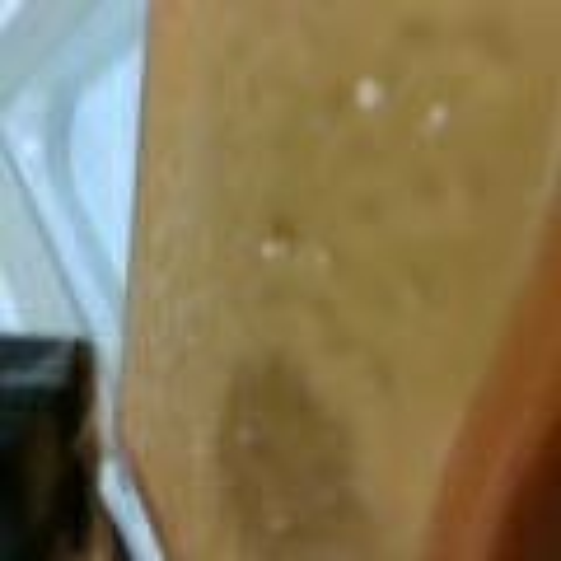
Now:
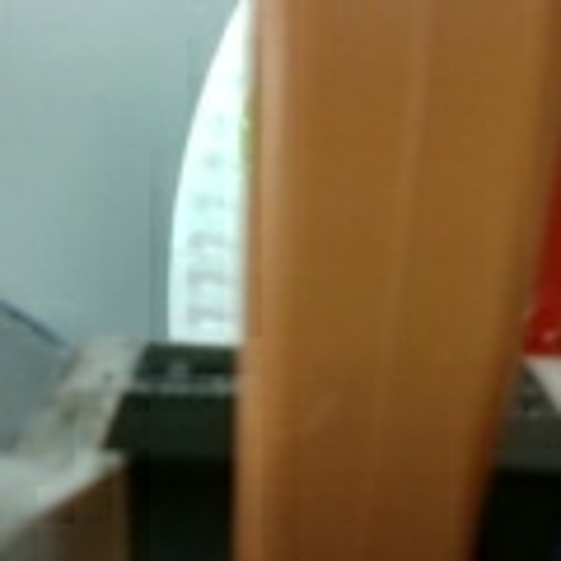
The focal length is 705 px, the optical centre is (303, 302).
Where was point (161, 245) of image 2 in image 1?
out of view
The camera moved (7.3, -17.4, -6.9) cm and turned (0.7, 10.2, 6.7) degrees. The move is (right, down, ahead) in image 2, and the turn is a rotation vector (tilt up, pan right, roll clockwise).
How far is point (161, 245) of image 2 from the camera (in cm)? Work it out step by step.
In image 1: out of view, so can't triangulate
Estimated depth ≈ 19.9 cm
